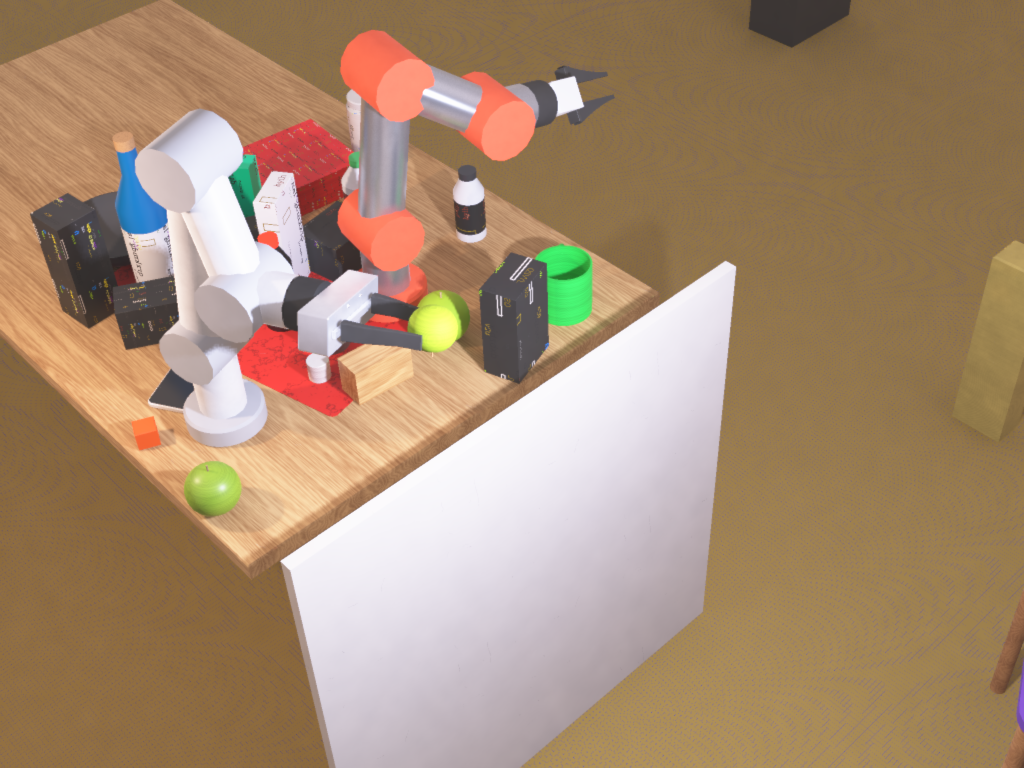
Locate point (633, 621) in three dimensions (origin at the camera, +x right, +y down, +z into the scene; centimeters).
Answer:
(21.4, 41.8, 240.2)

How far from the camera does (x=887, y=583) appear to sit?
2636mm

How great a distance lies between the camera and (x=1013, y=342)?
272.8 centimetres

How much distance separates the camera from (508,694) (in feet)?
7.227

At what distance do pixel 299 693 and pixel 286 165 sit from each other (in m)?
0.956

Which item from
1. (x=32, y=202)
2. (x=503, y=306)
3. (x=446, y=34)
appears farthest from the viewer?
(x=446, y=34)

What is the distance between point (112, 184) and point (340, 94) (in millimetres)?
1654

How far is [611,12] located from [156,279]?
2576 mm

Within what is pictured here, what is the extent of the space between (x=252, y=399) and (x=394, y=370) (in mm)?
212

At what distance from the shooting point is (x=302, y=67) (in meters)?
4.153

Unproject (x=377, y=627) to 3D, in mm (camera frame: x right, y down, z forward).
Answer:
(-181, 327, 1834)

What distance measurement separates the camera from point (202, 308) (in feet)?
5.638

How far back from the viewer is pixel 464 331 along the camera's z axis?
2089mm

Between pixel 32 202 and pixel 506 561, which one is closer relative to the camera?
pixel 506 561

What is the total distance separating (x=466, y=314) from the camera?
2080mm

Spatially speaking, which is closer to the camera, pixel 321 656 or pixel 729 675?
pixel 321 656

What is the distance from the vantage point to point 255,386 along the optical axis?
78.98 inches
